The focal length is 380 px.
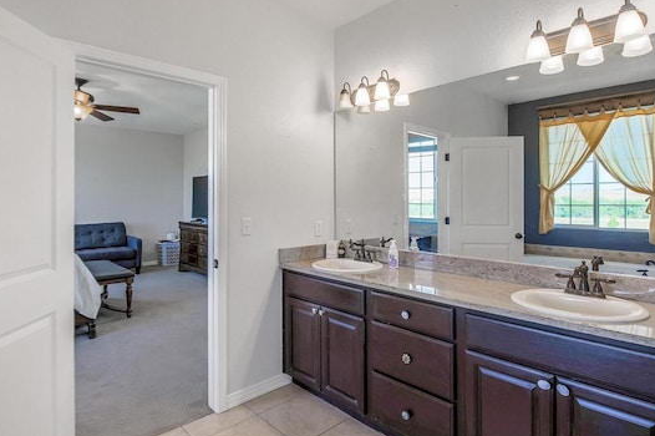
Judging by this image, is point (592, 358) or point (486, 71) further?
point (486, 71)

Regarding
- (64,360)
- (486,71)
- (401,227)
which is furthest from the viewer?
(401,227)

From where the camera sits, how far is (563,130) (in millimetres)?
1979

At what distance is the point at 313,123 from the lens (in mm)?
2845

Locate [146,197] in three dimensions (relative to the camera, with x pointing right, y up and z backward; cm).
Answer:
(-352, 41, -715)

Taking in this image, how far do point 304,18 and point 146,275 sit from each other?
205 inches

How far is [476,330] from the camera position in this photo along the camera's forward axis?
1.67 metres

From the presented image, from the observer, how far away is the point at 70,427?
173 centimetres

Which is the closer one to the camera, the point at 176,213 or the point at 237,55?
the point at 237,55

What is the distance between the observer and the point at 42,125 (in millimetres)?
1555

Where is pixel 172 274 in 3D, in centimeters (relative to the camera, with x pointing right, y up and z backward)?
(-270, -98, -644)

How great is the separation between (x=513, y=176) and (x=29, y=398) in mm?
2553

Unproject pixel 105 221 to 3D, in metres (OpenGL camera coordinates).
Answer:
(-4.04, -0.05, -6.65)

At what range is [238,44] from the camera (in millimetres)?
2393

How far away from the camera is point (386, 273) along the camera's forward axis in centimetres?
230

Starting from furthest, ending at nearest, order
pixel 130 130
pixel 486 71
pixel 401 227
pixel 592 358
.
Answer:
pixel 130 130
pixel 401 227
pixel 486 71
pixel 592 358

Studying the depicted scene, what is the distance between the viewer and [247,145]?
8.01ft

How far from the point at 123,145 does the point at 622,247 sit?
7.33m

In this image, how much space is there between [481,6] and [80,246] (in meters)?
6.49

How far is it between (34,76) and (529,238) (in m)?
2.49

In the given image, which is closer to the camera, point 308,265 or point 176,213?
point 308,265

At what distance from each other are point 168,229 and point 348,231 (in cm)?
563

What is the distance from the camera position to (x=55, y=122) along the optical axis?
1614mm
